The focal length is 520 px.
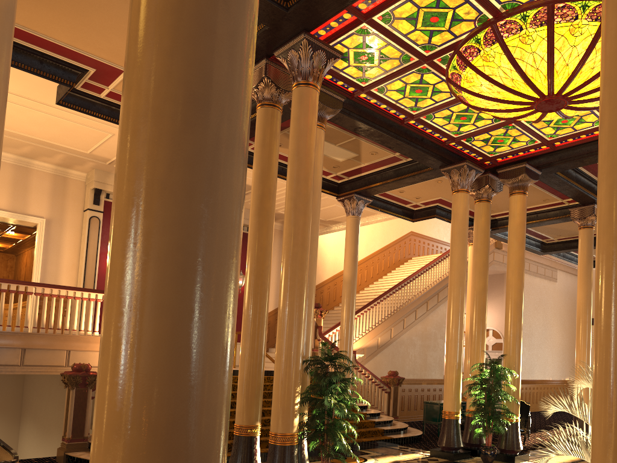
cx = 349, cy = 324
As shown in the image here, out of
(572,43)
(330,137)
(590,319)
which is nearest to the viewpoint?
(572,43)

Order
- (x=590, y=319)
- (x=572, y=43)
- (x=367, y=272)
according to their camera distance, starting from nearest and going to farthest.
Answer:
(x=572, y=43), (x=590, y=319), (x=367, y=272)

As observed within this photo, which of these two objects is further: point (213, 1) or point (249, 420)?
point (249, 420)

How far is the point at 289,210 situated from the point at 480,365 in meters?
5.11

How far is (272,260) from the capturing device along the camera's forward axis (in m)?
17.5

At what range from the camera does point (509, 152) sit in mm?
10607

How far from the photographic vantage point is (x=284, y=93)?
7393 mm

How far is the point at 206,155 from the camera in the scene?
1351 mm

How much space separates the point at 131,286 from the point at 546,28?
6.74 m

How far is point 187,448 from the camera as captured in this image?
1.31 m

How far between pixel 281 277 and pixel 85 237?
882 centimetres

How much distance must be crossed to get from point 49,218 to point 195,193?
13684 mm

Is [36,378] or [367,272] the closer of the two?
[36,378]

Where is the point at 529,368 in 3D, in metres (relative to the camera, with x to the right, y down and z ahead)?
(7.50, 1.80, 21.82)

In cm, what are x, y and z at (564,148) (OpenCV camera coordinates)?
(412, -344, 1018)

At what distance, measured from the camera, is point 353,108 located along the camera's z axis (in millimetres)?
8754

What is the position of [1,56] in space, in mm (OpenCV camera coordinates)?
(-2969, -2264, 4419)

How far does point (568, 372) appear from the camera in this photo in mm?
24413

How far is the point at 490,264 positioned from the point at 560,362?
7.20 meters

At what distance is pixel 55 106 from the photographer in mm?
9738

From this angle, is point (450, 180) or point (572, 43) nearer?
point (572, 43)

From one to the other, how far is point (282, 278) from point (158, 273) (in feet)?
17.6

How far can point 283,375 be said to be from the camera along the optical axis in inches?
255
